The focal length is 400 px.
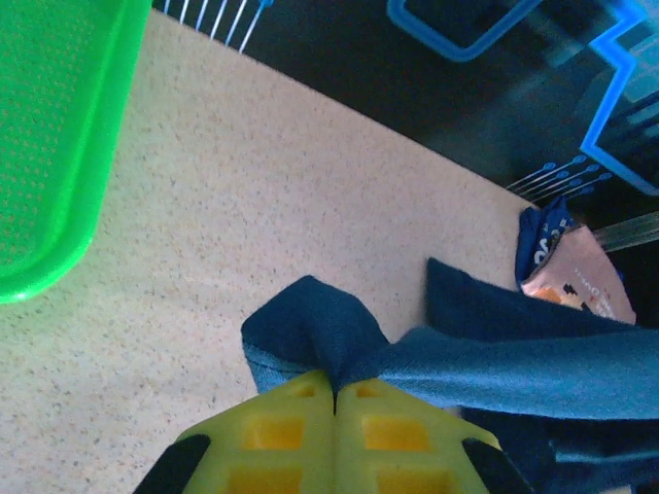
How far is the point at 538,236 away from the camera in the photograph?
2.265 ft

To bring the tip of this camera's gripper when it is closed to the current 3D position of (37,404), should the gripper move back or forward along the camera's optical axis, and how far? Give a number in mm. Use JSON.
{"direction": "forward", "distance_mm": 208}

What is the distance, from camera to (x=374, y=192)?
0.547 meters

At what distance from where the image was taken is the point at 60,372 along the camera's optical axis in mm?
313

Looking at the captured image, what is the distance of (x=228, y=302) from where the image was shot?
400mm

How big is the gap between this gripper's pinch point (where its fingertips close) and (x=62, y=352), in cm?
31.5

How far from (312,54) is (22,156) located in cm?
33.0

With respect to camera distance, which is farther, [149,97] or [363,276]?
[363,276]

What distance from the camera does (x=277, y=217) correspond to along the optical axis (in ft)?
1.501

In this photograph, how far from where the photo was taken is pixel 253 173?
0.459 meters

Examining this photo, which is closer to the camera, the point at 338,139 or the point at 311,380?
the point at 311,380

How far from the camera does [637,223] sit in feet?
2.504

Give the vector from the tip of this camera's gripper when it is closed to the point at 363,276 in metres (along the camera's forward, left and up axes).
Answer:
(0.402, -0.041, -0.003)

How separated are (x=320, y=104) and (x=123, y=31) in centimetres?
27.2

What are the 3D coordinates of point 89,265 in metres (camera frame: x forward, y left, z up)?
(0.346, 0.209, -0.016)

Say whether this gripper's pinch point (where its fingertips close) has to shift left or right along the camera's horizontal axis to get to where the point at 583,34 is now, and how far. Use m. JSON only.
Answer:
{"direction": "right", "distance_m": 0.281}

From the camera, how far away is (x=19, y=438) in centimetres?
29.0

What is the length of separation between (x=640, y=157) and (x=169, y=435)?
73.7 centimetres

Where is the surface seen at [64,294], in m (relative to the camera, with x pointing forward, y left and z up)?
(0.330, 0.220, -0.040)

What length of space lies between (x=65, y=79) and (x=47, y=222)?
14.4 centimetres

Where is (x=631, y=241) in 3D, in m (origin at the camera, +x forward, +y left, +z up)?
(0.778, -0.593, 0.010)

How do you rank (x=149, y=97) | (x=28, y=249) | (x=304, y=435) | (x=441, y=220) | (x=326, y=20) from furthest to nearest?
1. (x=441, y=220)
2. (x=326, y=20)
3. (x=149, y=97)
4. (x=28, y=249)
5. (x=304, y=435)

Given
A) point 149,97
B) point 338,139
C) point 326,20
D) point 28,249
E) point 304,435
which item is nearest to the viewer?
point 304,435

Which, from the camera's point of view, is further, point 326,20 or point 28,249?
point 326,20

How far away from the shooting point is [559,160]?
63.4 centimetres

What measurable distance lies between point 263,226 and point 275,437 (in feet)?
1.255

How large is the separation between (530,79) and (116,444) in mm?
592
